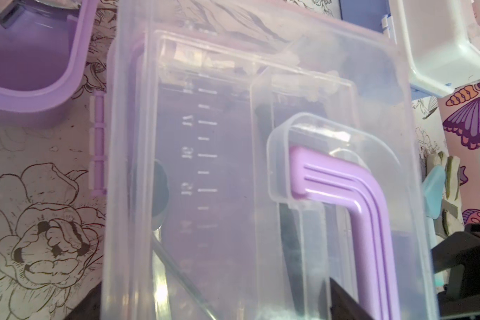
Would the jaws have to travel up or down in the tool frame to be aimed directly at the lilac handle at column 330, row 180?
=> up
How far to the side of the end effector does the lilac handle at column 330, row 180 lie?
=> 4 cm right
